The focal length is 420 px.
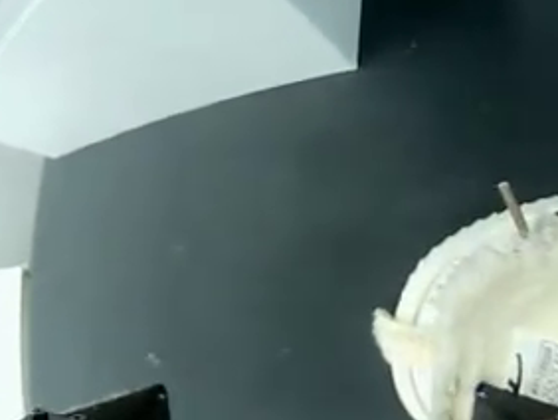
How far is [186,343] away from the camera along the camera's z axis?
0.246m

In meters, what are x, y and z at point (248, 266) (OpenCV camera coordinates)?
(-0.017, 0.031, 0.230)

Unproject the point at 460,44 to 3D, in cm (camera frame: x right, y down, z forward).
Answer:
(8.8, -8.5, 18.4)

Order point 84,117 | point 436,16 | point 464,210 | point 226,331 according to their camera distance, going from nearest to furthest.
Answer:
point 464,210, point 436,16, point 226,331, point 84,117

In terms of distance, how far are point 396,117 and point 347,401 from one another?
0.138 meters

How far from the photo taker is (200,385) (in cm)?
23.3

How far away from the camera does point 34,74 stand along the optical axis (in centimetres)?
23.6

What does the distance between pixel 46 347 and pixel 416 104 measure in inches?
16.06

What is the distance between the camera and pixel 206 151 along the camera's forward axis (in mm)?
272

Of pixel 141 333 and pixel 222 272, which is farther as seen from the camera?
pixel 141 333

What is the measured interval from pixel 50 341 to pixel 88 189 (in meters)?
0.161

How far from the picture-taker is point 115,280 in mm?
308

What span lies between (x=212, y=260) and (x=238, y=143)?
7.3cm

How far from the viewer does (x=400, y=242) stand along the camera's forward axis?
18.1 centimetres

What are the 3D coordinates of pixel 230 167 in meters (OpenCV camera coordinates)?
(-0.030, -0.026, 0.255)

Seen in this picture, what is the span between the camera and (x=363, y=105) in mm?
210

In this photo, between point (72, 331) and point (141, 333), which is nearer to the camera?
point (141, 333)

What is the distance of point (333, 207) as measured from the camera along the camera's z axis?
8.12 inches

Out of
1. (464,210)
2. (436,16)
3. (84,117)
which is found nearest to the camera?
(464,210)

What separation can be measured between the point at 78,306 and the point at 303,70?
277 millimetres

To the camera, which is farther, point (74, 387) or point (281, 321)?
point (74, 387)

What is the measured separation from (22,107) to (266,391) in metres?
0.285

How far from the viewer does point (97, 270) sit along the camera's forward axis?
327 mm
